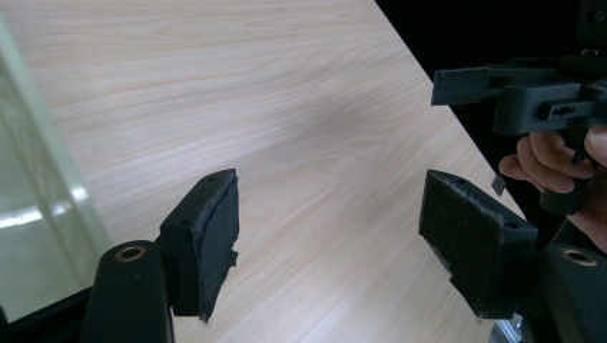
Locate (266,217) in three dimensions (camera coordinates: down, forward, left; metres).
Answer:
(0.037, 0.247, 0.029)

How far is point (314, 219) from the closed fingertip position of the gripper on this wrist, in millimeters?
162

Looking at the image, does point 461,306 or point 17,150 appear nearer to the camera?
point 17,150

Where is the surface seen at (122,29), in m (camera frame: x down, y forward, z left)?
(-0.115, 0.248, 0.146)

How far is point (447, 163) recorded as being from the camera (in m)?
0.434

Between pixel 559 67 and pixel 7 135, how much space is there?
342 mm

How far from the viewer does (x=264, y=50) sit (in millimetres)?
327

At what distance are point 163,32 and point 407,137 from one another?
11.88 inches

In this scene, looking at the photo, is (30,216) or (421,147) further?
(421,147)

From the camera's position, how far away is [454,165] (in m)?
0.443

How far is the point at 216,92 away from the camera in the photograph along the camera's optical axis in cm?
27.2

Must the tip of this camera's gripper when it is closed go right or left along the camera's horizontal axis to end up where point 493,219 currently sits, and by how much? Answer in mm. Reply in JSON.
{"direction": "right", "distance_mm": 27}

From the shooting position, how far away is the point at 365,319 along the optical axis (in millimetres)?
257

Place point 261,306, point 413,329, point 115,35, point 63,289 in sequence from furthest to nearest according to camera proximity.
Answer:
point 413,329
point 115,35
point 261,306
point 63,289

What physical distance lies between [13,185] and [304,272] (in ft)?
0.626

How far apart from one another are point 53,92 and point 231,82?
13.2cm

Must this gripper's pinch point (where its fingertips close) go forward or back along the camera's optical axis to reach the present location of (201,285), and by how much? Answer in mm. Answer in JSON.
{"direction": "back", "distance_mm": 46}

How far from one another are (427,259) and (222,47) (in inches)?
11.79

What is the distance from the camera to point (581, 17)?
208 mm

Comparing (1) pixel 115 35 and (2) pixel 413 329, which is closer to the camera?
(1) pixel 115 35

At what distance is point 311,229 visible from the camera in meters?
0.265

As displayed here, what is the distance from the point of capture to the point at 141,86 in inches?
9.28

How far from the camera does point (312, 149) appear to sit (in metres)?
0.306

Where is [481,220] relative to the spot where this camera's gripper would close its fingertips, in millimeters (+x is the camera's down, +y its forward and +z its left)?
(3, -50, -27)

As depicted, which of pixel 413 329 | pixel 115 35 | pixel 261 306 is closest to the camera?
pixel 261 306

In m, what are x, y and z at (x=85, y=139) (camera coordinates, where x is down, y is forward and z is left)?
(-0.021, 0.200, 0.142)

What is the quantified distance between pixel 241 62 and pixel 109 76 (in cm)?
11.8
